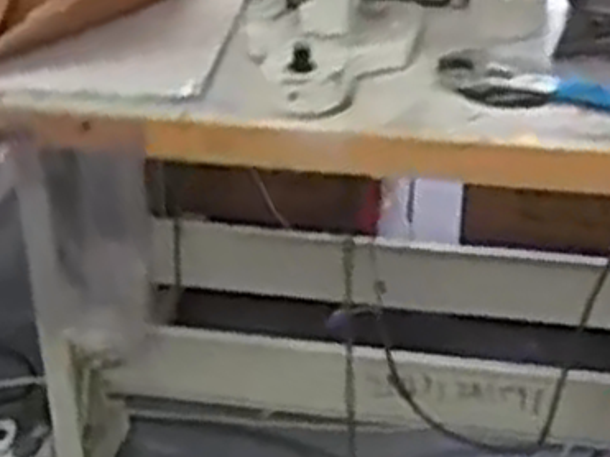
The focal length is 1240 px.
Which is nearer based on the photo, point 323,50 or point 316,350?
point 323,50

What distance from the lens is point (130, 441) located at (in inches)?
67.24

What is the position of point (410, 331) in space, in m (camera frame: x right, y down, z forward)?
(0.134, 0.132, 1.598)

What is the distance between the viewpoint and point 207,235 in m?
1.862

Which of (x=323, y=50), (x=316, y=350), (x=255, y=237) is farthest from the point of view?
(x=255, y=237)

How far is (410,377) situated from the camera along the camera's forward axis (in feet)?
5.173

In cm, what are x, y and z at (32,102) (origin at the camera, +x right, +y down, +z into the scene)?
(-23.0, -10.6, 104.3)

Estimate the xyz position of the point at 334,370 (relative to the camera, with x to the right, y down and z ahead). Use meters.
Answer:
(0.038, 0.183, 1.595)

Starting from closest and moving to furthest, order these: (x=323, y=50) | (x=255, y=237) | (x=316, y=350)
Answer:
(x=323, y=50) → (x=316, y=350) → (x=255, y=237)

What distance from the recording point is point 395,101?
3.440 ft

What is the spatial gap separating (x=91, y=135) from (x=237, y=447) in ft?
2.605

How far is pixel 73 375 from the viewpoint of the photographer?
154.1cm

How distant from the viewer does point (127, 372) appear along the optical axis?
1593 mm

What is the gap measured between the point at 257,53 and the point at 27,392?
3.046 ft

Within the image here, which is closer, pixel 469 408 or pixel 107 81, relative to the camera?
pixel 107 81

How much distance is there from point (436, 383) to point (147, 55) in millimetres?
606

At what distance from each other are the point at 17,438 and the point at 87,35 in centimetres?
75.8

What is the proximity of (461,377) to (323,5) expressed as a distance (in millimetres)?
655

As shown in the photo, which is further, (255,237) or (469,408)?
(255,237)

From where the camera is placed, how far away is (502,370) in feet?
5.315

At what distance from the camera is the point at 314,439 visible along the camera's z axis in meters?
1.731

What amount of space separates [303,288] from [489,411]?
1.209ft

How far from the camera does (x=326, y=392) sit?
5.361ft
